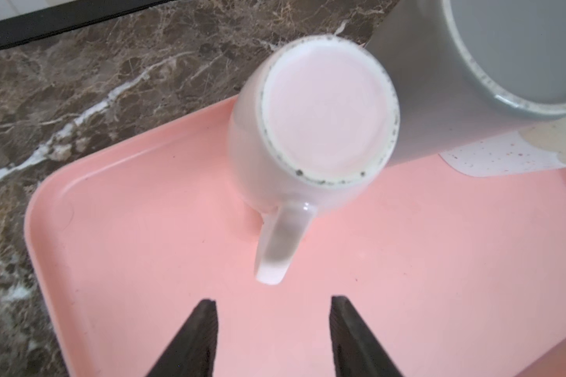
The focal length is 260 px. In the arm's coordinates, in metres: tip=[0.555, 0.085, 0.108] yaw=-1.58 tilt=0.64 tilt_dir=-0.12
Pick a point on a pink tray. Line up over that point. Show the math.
Pink tray: at (427, 275)
Spot straight below the gripper: (264, 283)
Offset right in the picture ~ 0.124 m
Offset up in the picture ~ -0.011 m (measured parallel to the ground, though from here the point appears above the landing spot)
Picture right, in the arm's axes = (cos(yaw), sin(yaw)) = (cos(-1.58), sin(-1.58)) = (-0.009, -1.000)
Picture up, in the arm's axes = (-sin(yaw), cos(yaw)) = (1.000, -0.009)
Move = offset right * picture right + offset up * picture up = 0.124 * (-0.009, -1.000) + (-0.011) * (1.000, -0.009) = (-0.012, -0.124) m
New position = tip + move = (0.555, 0.085) + (-0.012, -0.124) = (0.543, -0.039) m
Distance to move = sqrt((-0.012)**2 + (-0.124)**2) = 0.125 m
Lined up before moving (within 0.02 m)? 0.125 >= 0.02, so no
